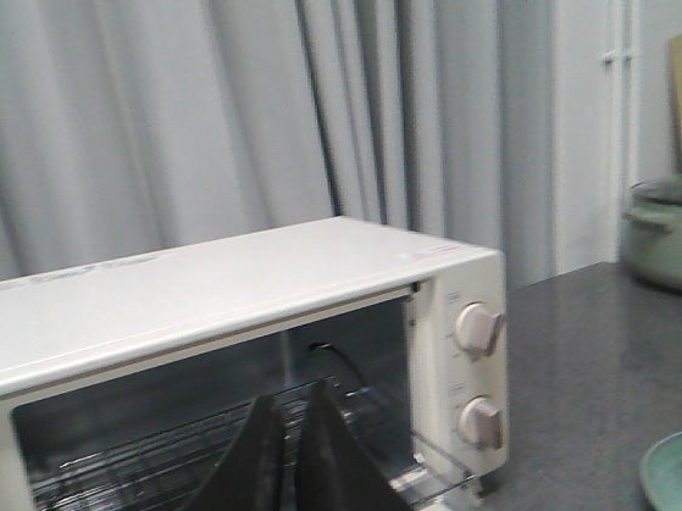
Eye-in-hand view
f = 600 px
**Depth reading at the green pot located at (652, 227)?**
Around 85.6 cm.

